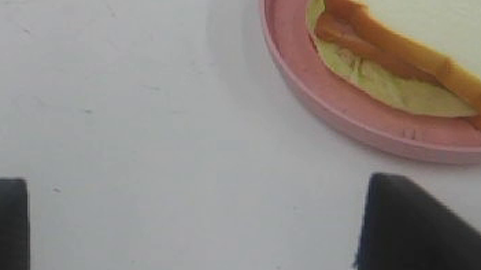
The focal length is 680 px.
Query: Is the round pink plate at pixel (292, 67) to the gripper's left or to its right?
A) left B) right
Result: B
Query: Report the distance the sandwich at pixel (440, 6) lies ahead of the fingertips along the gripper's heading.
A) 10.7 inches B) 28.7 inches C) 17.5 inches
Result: A
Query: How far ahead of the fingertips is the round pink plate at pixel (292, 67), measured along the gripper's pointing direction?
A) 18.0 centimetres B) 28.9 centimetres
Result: B
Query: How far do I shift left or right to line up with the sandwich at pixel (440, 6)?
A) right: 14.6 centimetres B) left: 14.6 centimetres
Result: A
